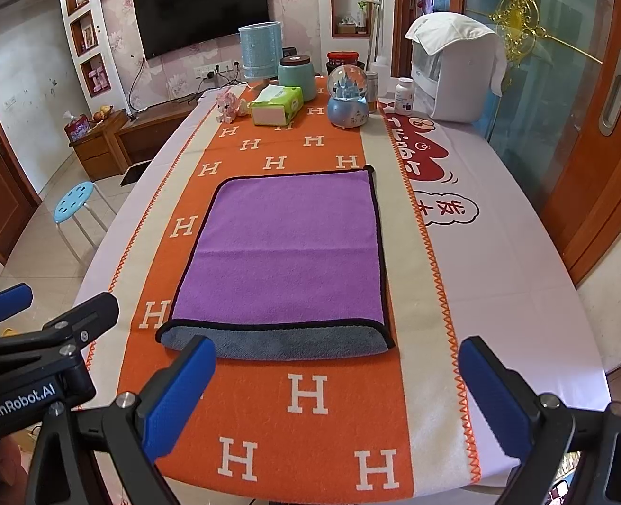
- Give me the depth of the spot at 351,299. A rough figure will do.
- 14 inches
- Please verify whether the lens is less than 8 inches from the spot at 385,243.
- no
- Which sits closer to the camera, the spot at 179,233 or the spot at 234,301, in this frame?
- the spot at 234,301
